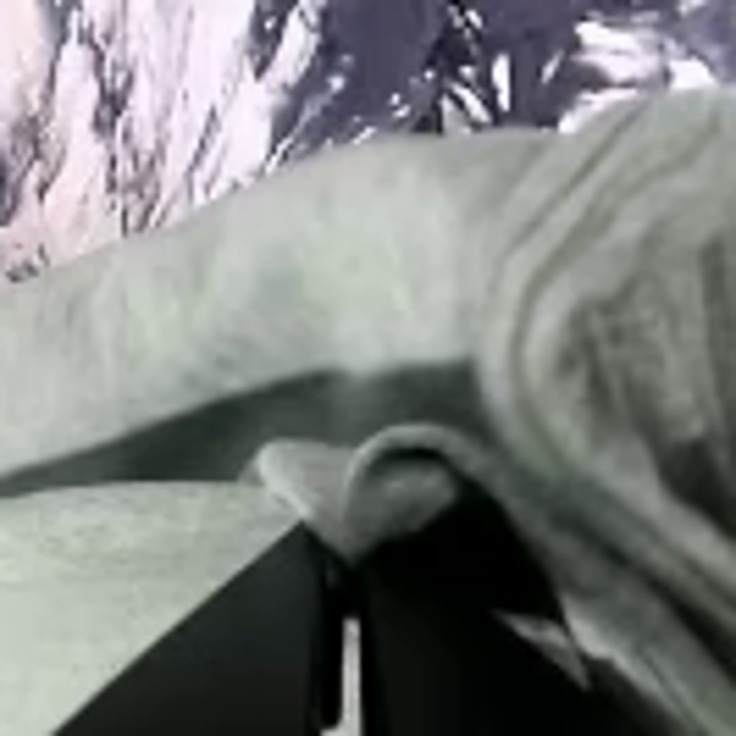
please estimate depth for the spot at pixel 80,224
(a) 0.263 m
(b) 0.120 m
(a)
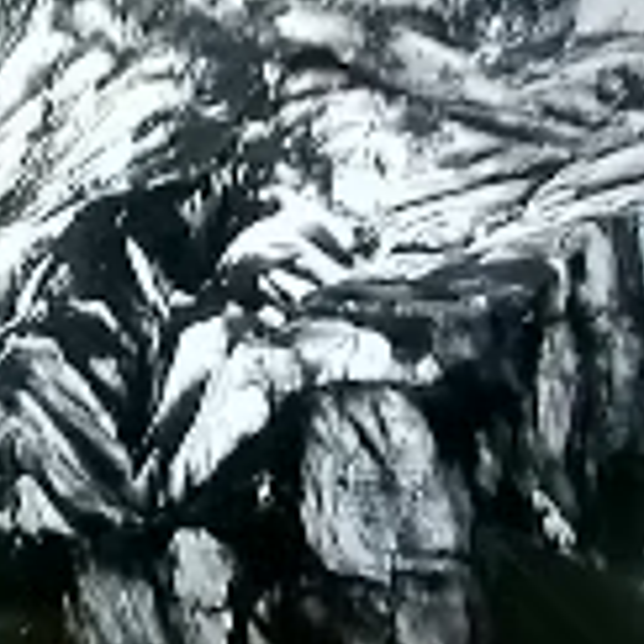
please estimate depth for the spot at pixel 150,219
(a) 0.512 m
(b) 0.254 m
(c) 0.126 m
(a)
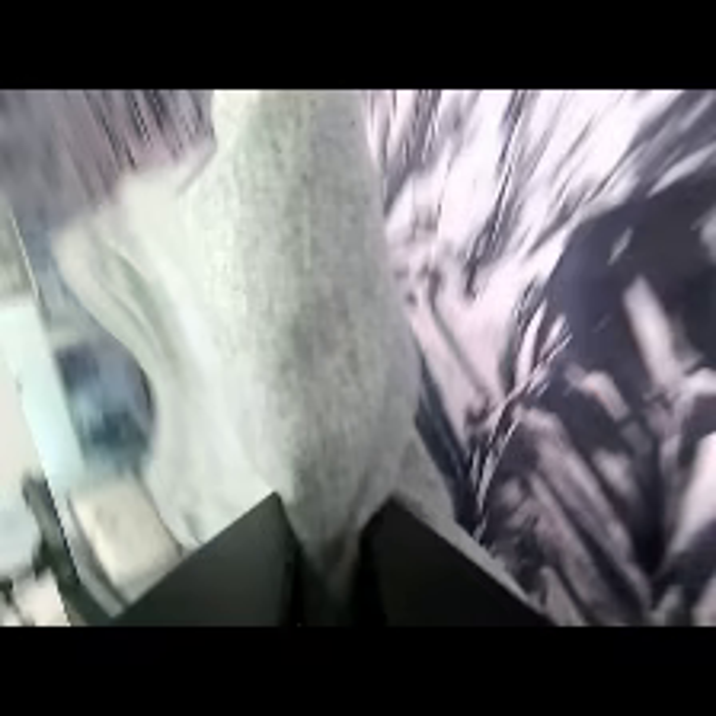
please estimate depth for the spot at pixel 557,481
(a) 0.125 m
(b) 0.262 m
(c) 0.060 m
(b)
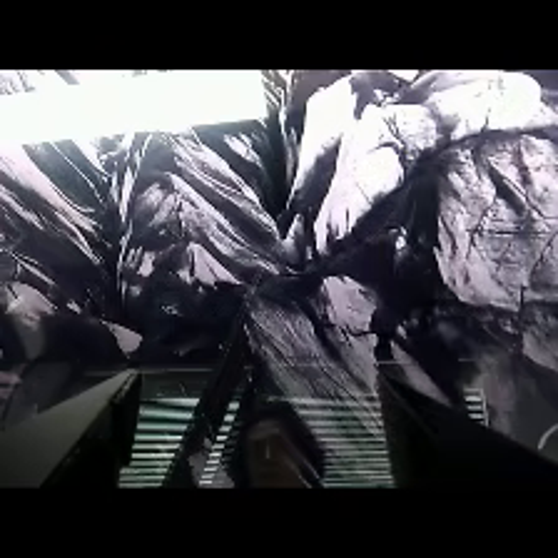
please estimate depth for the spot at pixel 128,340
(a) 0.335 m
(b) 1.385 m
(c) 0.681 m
(a)
